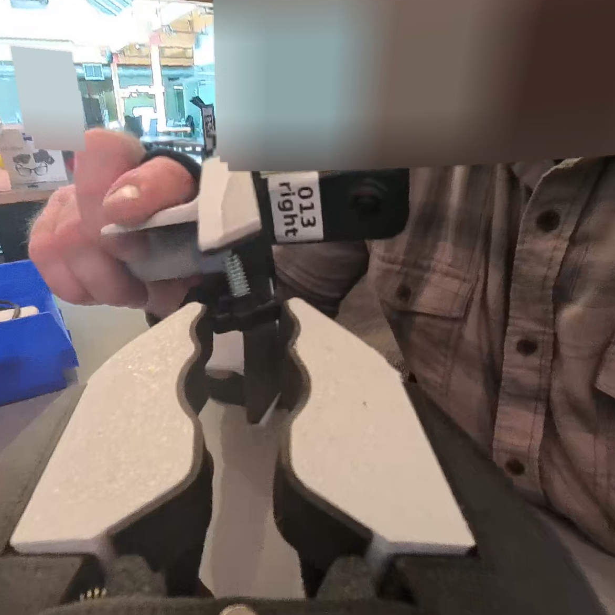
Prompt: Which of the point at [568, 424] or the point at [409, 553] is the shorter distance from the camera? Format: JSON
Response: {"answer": "point at [409, 553]"}

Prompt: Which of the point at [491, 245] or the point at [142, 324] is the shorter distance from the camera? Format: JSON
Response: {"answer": "point at [491, 245]"}

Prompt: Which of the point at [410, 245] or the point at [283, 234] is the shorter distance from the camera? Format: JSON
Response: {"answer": "point at [283, 234]"}

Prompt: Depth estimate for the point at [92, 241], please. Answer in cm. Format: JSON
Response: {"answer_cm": 18.8}

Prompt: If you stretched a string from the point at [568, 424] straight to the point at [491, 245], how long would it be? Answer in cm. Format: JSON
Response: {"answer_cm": 13.6}

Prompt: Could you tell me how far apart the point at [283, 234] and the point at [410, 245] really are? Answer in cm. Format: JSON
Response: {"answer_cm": 15.4}

